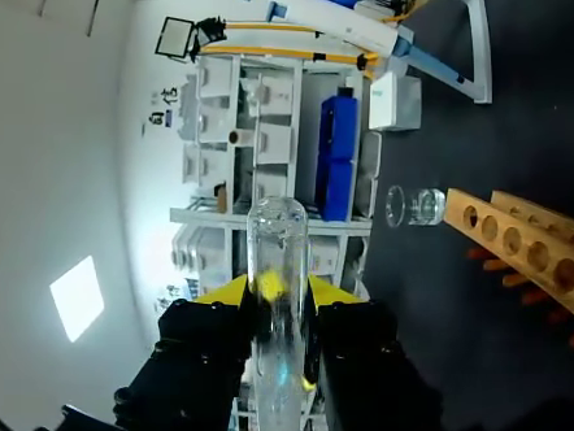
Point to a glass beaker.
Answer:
[417, 207]

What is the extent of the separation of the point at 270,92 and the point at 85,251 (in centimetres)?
205.9

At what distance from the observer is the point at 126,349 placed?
8.536ft

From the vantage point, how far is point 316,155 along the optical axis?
2321 mm

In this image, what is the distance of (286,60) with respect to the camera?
193.5 centimetres

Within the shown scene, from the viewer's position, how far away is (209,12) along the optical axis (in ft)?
6.182

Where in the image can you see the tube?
(277, 265)

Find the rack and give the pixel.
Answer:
[547, 265]

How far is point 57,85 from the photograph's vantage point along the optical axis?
4.197 feet

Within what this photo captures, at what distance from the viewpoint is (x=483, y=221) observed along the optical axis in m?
0.191

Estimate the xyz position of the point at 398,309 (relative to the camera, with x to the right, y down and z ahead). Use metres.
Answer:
(0.230, 0.203, 0.519)

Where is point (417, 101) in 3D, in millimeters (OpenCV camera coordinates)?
(247, -204, 439)

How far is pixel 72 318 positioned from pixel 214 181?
1.720 meters

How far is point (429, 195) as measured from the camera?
0.385 m

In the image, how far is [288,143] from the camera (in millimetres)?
1723

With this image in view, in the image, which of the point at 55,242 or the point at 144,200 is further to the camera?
the point at 144,200

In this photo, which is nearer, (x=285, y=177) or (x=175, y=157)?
(x=285, y=177)

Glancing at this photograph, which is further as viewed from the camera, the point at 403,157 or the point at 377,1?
the point at 377,1

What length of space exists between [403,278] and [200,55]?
5.727 ft

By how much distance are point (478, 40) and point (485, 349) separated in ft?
1.273
